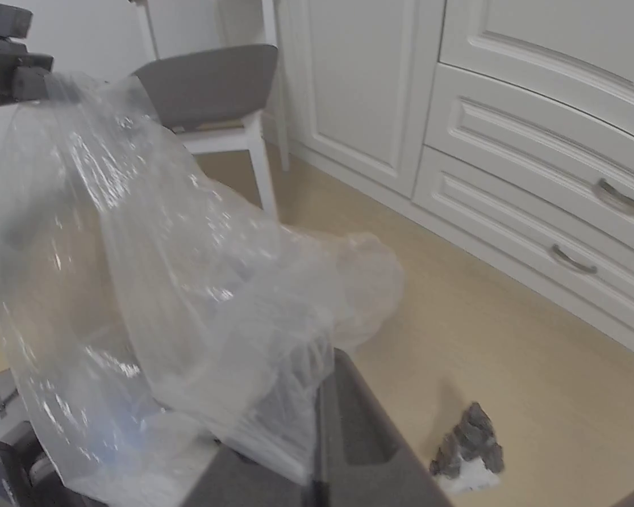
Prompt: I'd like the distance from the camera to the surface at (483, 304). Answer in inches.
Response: 25.5

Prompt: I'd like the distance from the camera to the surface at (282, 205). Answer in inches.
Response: 34.5

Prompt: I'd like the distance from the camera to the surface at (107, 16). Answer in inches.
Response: 25.3

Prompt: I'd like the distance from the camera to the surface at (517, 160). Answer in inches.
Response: 18.4

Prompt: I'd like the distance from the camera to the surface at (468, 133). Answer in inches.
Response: 19.7

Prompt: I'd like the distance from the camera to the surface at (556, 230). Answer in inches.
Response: 19.7

